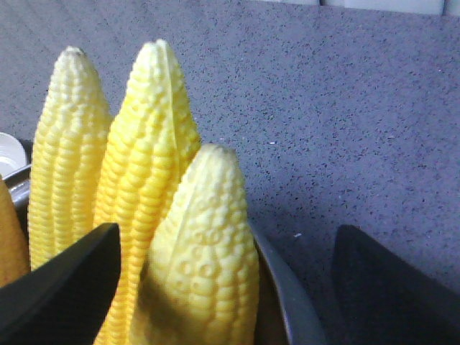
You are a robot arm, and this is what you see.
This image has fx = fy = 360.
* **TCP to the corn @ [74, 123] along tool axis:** 2.0 in
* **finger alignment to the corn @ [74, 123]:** Left: 2.6 in and up: 1.2 in
